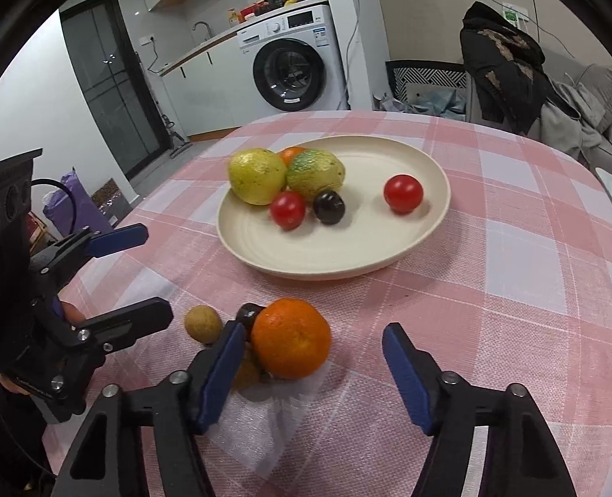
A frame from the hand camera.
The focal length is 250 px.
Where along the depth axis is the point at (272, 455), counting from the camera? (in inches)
4.0 inches
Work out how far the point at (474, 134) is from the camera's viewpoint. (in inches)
11.8 inches
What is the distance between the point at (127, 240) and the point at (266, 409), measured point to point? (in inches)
6.5 inches
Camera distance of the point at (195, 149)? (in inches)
91.7 inches
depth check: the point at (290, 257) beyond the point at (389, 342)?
yep
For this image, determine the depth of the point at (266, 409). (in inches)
4.8 inches
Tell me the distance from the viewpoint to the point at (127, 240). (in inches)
6.6 inches
